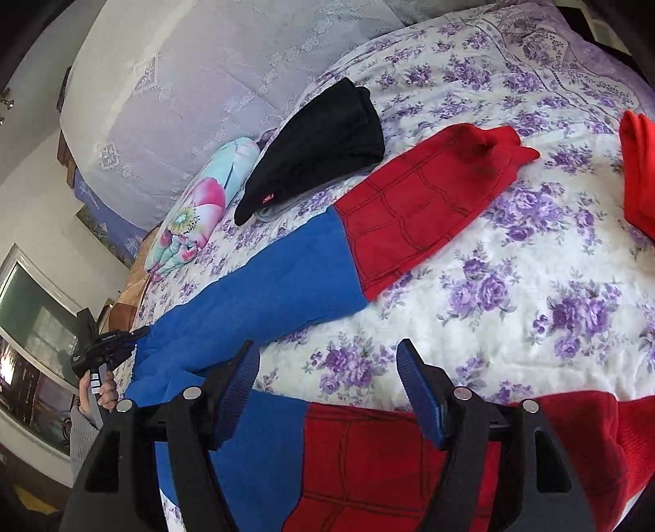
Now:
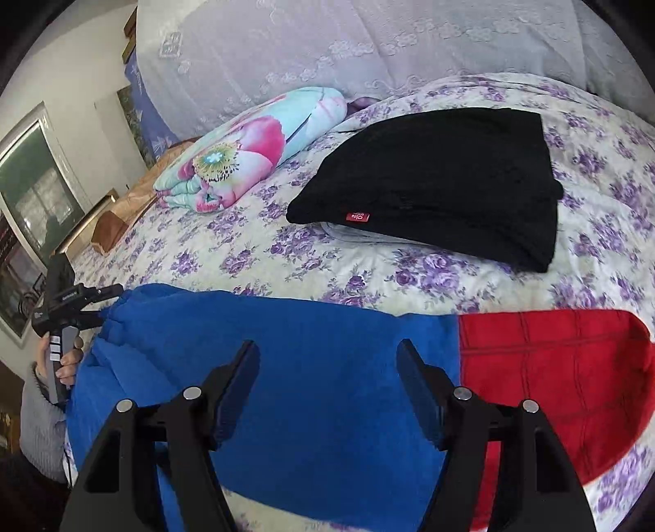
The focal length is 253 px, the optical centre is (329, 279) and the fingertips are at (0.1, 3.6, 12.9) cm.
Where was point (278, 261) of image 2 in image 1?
[241, 250]
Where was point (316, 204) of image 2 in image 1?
[246, 202]
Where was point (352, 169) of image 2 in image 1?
[260, 173]
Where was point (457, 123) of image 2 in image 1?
[311, 112]
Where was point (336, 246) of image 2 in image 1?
[269, 224]
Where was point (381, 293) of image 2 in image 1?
[293, 226]
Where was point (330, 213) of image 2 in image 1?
[255, 205]
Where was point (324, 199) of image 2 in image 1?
[249, 197]
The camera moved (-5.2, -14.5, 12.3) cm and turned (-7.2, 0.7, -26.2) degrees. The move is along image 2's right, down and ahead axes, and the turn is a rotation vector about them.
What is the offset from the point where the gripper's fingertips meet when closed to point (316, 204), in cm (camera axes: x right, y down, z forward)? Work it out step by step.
Same point in image 1: (246, 202)
Lens distortion: too large to triangulate
Depth by eye ≈ 26.1 cm
Right of the camera ≈ -1.4 cm
Down from the camera ≈ -8.0 cm
Offset = (right, down, depth) − fingertips = (-1.4, -8.0, 26.1) − (0.1, 3.6, 12.9) = (-1.5, -11.6, 13.2) cm
If I closed now, would that point be between the fingertips? no
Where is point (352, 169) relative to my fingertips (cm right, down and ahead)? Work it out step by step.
Same point in image 1: (260, 173)
Lens distortion: too large to triangulate
Depth by eye ≈ 25.4 cm
Right of the camera ≈ 2.5 cm
Down from the camera ≈ -11.8 cm
Offset = (right, down, depth) − fingertips = (2.5, -11.8, 25.4) − (0.1, 3.6, 12.9) = (2.4, -15.4, 12.5) cm
If I closed now, would that point be between the fingertips? no
